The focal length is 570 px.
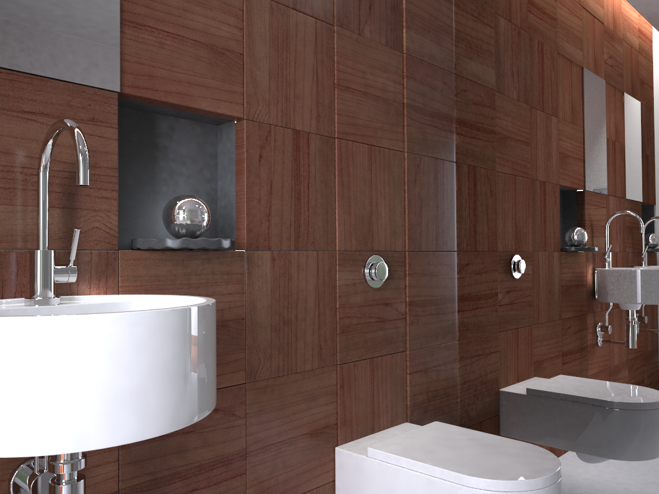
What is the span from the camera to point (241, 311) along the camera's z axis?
1359 millimetres

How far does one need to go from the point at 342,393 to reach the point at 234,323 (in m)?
0.43

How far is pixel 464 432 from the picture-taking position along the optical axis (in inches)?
63.6

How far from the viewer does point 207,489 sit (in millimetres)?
1283

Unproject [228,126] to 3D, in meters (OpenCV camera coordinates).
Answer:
(-0.25, -0.30, 1.43)

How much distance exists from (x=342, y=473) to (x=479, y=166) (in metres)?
1.10

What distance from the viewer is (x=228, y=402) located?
4.36 feet

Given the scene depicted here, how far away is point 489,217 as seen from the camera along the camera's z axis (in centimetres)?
194

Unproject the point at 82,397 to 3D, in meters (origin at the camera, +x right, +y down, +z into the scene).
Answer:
(-0.30, 0.18, 0.69)

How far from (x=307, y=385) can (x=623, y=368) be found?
36.0 inches

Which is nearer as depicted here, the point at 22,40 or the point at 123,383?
the point at 123,383

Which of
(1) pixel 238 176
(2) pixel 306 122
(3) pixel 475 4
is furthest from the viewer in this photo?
(3) pixel 475 4

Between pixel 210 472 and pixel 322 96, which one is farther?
pixel 322 96

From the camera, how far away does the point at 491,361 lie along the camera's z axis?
193 cm

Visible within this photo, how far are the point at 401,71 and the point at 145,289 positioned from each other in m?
1.10

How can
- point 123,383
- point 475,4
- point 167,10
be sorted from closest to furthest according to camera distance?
point 123,383
point 167,10
point 475,4

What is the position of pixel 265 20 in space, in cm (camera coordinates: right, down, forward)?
(-16, -57, 143)

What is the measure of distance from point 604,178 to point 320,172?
0.85 m

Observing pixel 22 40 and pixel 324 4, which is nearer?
pixel 22 40

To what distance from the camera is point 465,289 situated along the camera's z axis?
2004mm

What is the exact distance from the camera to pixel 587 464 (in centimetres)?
171

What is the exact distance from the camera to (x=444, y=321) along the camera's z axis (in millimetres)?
1960

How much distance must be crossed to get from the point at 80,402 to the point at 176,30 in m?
0.87
